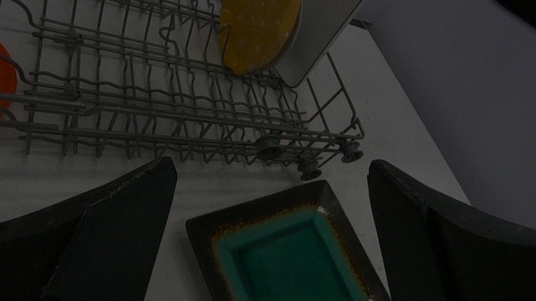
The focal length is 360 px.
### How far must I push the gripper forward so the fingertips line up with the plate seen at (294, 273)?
roughly 4.1 centimetres

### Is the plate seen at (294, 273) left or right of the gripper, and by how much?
1.8 centimetres to the right

